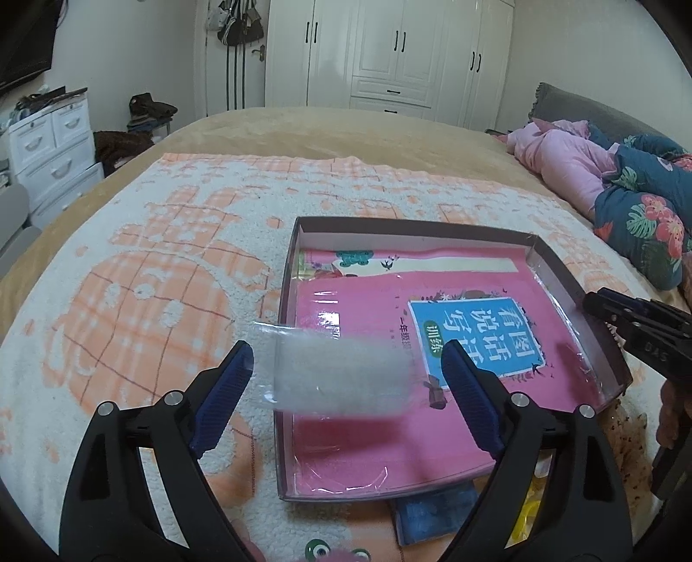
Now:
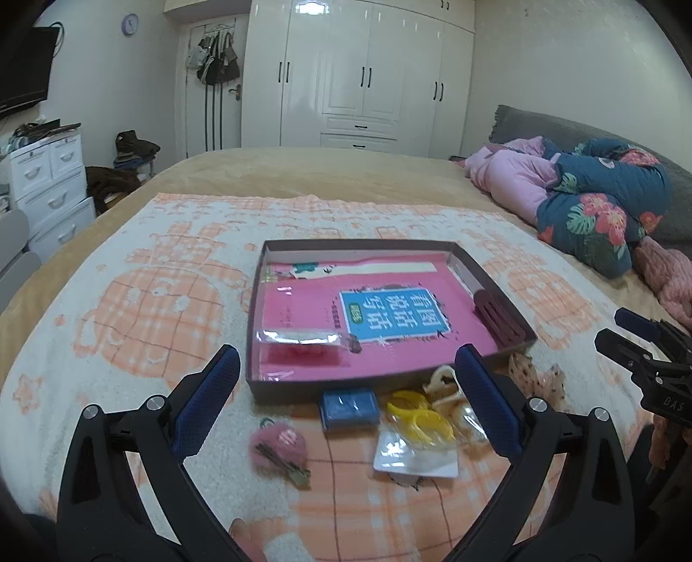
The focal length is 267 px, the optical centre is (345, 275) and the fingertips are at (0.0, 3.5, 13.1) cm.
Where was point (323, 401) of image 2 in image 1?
[401, 509]
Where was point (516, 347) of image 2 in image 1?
[616, 394]
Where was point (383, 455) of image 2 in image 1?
out of view
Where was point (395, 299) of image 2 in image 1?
[481, 316]
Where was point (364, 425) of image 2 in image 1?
[455, 532]
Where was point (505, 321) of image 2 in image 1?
[602, 353]
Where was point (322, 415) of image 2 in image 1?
[398, 524]
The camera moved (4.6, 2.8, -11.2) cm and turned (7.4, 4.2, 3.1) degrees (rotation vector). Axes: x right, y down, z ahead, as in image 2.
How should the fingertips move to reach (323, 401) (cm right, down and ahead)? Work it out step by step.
Match in image 1: (401, 509)
Lens distortion: too large to triangulate
Depth by eye ≈ 18.7 cm
Right of the camera ≈ -1.7 cm
Down from the camera ≈ 9.6 cm
From the fingertips = (right, down, depth) - fingertips = (-1.7, 9.6, 18.7) - (0.0, 3.5, 13.1) = (-1.7, 6.1, 5.6) cm
Between the fingers? no
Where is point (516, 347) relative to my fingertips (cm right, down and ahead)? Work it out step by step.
Match in image 1: (616, 394)
Lens distortion: too large to triangulate
Depth by eye ≈ 22.7 cm
Right of the camera ≈ 17.6 cm
Down from the camera ≈ 7.5 cm
From the fingertips = (right, down, depth) - fingertips = (17.6, 7.5, 22.7) - (0.0, 3.5, 13.1) = (17.6, 4.0, 9.6) cm
Between the fingers? no
